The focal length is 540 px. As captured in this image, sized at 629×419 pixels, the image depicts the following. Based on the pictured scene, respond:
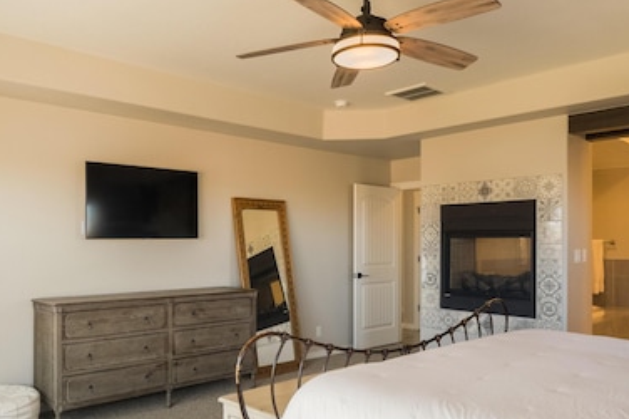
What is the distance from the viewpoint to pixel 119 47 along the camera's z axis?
12.5 ft

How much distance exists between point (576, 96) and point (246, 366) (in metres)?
3.53

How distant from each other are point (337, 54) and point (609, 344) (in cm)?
201

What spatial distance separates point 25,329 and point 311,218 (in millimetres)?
3261

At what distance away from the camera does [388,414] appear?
166 centimetres

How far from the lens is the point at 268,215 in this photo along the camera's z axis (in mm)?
5684

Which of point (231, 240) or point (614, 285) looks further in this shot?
point (614, 285)

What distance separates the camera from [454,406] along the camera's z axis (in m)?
1.67

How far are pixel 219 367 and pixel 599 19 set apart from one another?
3701 mm

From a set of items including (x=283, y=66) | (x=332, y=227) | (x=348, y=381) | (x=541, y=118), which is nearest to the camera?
(x=348, y=381)

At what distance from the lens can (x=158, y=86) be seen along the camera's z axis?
14.2 ft

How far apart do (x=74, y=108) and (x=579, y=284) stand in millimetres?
4636

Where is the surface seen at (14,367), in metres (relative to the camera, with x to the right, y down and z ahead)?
(-2.29, 1.20, 3.81)

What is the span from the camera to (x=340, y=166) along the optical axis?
6554mm

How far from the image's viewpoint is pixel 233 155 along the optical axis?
5417mm

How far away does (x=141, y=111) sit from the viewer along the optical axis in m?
4.40

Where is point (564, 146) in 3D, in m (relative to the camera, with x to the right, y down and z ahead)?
(2.13, -0.53, 5.03)

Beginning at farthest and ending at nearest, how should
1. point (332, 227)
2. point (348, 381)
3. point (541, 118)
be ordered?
point (332, 227) → point (541, 118) → point (348, 381)

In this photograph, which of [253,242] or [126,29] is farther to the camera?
[253,242]

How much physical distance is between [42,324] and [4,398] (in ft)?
1.91

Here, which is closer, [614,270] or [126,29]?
[126,29]

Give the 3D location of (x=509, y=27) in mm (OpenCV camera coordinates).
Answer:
(1234, -1164, 3770)

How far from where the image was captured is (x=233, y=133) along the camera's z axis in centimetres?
532
